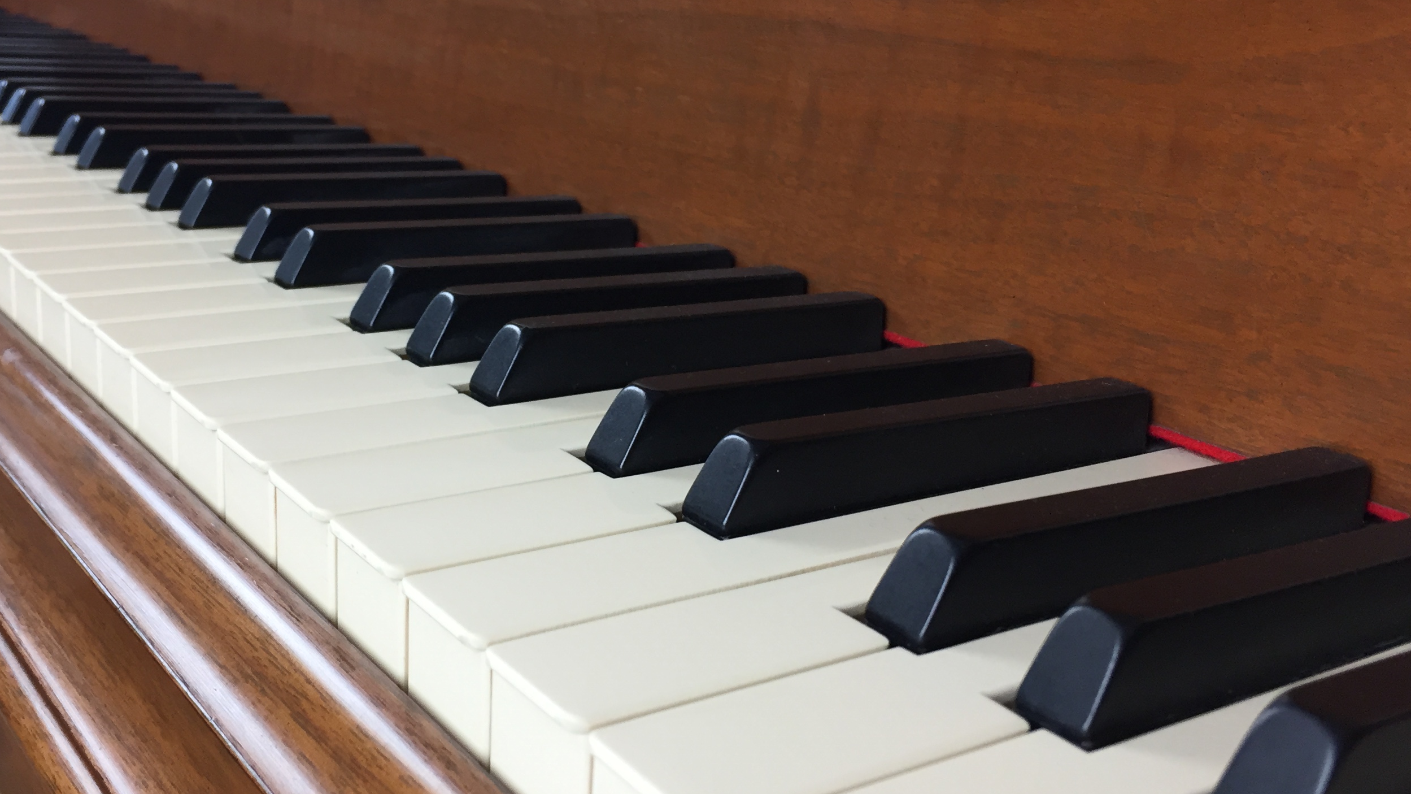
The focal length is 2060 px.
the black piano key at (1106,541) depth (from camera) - 33.1 cm
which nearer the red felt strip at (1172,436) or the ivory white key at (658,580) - the ivory white key
